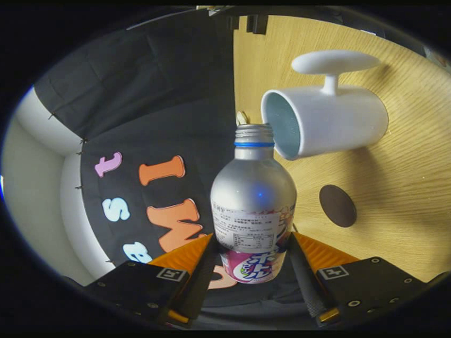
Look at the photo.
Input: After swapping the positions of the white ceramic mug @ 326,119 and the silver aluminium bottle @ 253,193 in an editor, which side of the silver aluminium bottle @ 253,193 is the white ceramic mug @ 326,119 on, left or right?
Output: left
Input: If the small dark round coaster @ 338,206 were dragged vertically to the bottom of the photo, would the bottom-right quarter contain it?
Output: yes
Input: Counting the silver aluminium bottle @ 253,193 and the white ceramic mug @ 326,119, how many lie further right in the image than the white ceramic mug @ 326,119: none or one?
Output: none
